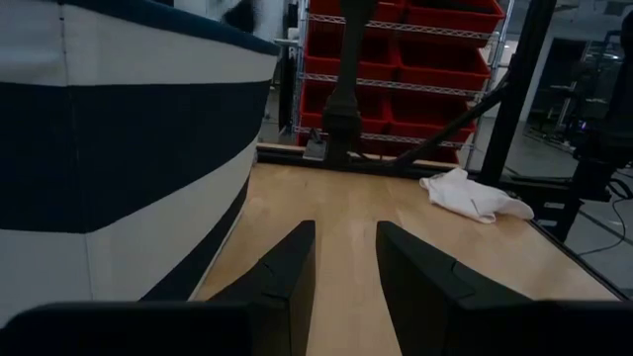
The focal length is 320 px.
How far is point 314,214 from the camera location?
0.526 metres

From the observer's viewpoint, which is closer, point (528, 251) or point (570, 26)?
point (528, 251)

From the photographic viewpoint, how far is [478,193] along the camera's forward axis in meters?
0.602

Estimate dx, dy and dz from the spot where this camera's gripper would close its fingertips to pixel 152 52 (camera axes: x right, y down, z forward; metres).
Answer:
(-0.081, -0.075, 0.026)

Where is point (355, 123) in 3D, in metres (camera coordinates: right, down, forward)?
(0.080, -0.131, 0.704)

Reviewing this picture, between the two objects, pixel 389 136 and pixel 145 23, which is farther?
pixel 389 136

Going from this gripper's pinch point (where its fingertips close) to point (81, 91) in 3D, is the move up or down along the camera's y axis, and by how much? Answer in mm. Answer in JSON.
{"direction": "up", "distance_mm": 53}

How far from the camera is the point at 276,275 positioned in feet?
0.223

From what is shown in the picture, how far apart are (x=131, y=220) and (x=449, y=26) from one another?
7.180 feet

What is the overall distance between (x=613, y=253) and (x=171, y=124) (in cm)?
279.9

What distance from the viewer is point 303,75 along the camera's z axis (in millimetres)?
2271

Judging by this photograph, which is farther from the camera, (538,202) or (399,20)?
(399,20)

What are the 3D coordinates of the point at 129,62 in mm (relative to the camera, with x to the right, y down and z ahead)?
(-77, -49, 128)

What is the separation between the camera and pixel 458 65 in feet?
6.835

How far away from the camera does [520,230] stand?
0.546m

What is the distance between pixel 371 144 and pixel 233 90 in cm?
197.2

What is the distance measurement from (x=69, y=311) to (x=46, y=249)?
14.1 cm

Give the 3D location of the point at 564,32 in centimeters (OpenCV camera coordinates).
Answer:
(328.1, -201.5, 424.1)

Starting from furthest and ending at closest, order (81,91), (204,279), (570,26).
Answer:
(570,26) → (204,279) → (81,91)

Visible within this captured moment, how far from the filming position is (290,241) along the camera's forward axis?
0.087 m

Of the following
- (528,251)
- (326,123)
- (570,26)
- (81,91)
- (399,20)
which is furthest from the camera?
(570,26)

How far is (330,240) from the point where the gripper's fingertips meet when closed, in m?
0.350

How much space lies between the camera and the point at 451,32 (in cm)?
194.0

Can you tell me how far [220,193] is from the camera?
289 mm

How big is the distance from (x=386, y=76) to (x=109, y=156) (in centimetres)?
219.4

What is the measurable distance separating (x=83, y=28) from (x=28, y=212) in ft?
0.259

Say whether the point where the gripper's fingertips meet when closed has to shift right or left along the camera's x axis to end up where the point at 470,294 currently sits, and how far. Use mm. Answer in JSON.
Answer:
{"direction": "right", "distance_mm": 19}
